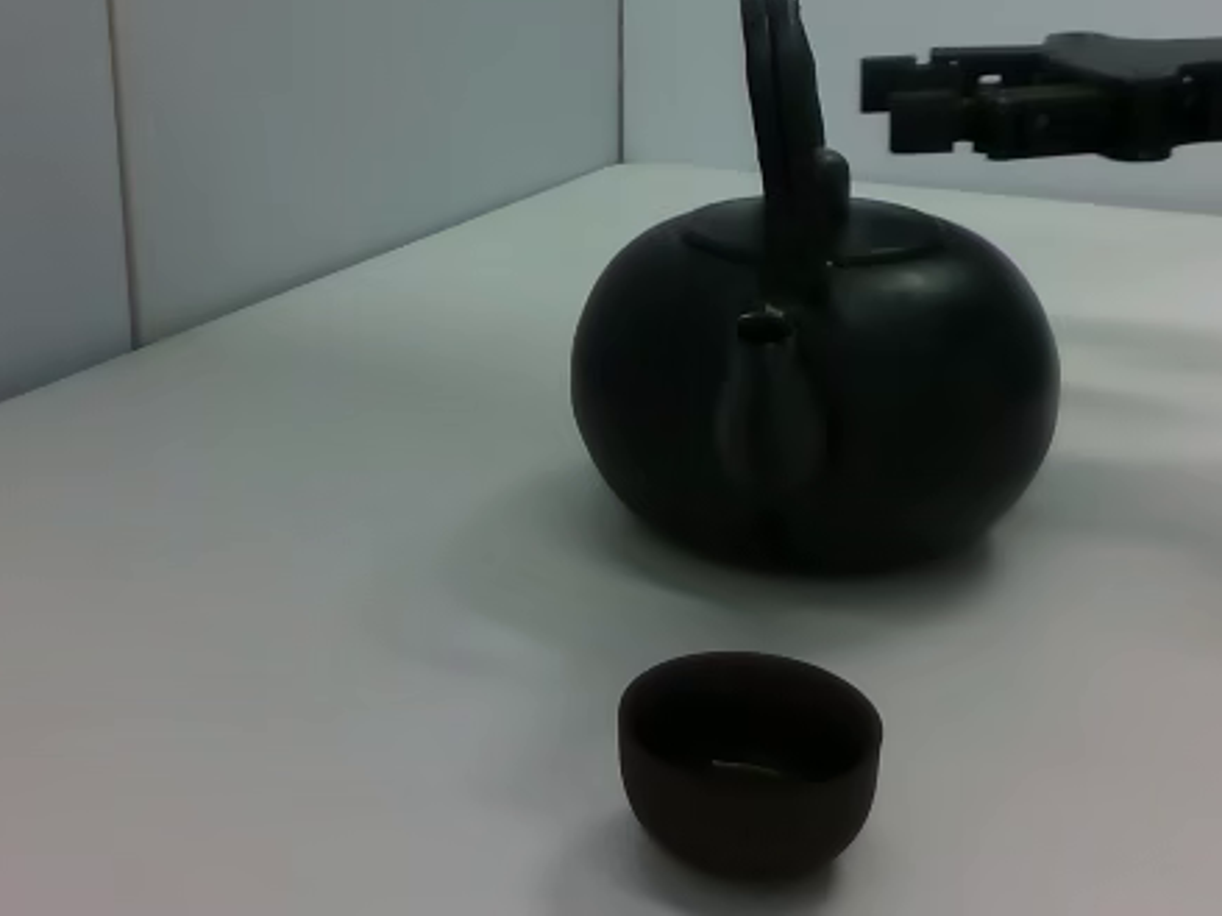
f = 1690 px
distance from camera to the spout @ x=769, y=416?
Roughly 41.2 cm.
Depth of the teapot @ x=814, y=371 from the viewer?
Roughly 42.3 cm.
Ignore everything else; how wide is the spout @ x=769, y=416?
Roughly 2.5 cm.
